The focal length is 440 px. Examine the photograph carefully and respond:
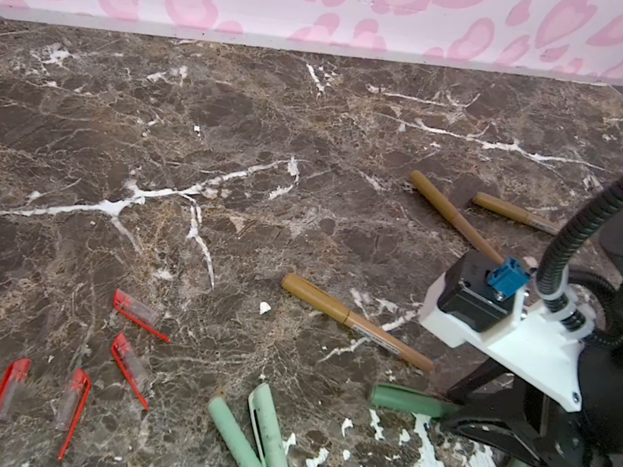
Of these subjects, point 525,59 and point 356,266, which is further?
point 525,59

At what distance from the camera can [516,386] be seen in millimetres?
293

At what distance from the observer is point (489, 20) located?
62.5 centimetres

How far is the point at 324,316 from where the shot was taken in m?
0.360

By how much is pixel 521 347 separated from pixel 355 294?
0.473ft

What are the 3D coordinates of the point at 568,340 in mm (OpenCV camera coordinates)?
(141, 58, 269)

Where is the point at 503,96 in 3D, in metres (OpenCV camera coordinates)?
(0.239, -0.161, 0.624)

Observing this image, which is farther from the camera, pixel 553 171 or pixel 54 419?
pixel 553 171

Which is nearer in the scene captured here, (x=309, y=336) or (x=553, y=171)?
(x=309, y=336)

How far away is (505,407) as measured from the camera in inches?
11.46

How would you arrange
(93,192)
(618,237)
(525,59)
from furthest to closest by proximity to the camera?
(525,59) → (93,192) → (618,237)

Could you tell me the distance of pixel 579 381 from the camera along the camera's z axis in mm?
272

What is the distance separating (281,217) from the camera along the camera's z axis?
392 millimetres

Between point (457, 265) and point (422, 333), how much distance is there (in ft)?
0.446

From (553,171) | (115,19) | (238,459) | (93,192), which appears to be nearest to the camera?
(238,459)

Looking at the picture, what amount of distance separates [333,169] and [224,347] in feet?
0.682

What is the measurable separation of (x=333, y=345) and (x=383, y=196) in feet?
0.541

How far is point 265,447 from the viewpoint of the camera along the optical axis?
0.284m

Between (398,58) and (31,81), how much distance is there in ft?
1.378

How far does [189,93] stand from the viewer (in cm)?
42.2

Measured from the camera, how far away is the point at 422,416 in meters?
0.351

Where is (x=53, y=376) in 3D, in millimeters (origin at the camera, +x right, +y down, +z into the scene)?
(-169, 88, 257)

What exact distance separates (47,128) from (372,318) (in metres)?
0.313
